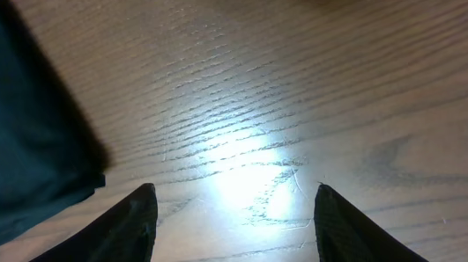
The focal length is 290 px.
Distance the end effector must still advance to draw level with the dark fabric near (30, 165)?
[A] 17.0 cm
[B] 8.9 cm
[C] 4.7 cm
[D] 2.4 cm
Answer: B
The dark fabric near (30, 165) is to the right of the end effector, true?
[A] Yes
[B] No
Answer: B
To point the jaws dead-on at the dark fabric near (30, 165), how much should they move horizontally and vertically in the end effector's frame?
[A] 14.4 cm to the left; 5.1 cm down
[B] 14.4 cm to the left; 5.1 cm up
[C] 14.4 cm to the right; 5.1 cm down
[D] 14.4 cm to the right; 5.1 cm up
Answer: A
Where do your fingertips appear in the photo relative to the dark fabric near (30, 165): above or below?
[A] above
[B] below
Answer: B
